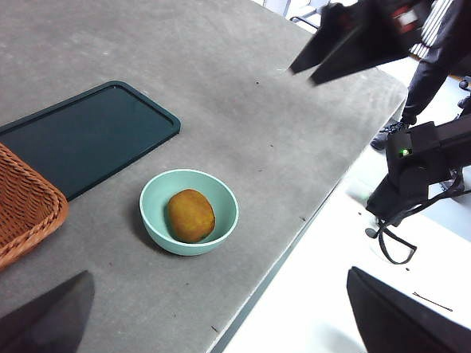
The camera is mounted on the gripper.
1. Bucketing x into two bins where bin 0 is the right half, which does the part of the bowl @ [152, 209] fall in, column 0 or column 1?
column 1
2. If you guide a person sharing the camera's view toward the basket @ [1, 208] by clock directions, with 12 straight ahead, is it closer to 3 o'clock or 9 o'clock?
9 o'clock
